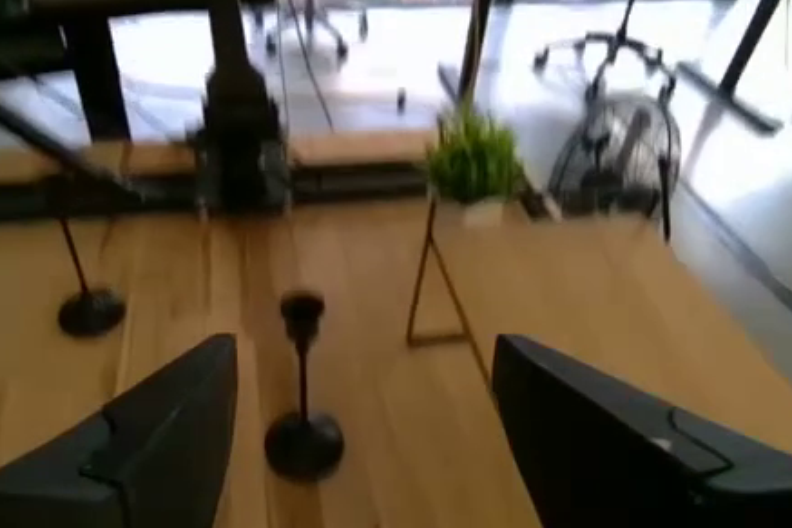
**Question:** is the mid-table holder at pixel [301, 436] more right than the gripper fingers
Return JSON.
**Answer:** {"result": false}

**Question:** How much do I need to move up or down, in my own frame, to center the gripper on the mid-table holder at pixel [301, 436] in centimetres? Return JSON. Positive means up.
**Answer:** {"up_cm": -26.4}

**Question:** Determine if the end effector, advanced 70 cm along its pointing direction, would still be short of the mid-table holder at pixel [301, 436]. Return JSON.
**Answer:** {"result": false}

